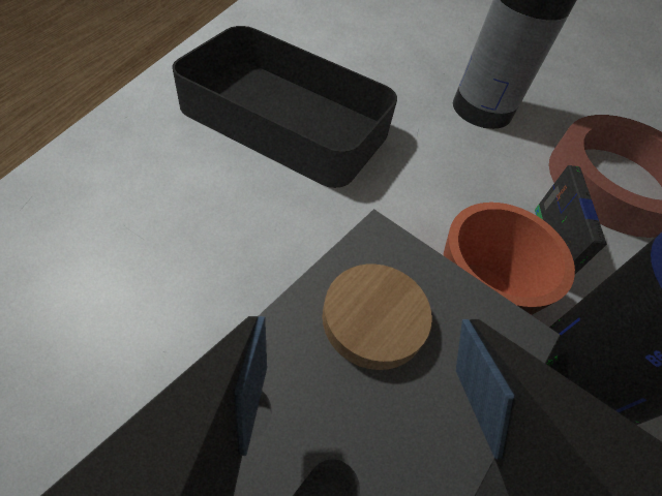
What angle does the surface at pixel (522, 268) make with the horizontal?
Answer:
About 80 deg.
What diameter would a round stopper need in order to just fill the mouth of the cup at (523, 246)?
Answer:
About 5.4 cm.
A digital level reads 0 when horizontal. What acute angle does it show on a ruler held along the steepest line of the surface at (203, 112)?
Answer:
About 90 deg.
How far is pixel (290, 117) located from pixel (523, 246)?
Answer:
About 18.9 cm.
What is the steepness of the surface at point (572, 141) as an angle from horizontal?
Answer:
About 1 deg.
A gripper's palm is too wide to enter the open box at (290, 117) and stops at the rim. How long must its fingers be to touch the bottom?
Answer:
About 3.0 cm.
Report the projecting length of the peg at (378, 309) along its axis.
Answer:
About 0.8 cm.
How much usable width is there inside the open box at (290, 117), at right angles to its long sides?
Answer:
About 8.1 cm.
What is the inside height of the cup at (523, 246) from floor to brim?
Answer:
About 4.3 cm.
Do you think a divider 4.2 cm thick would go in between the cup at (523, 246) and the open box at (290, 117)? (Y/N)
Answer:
Y.
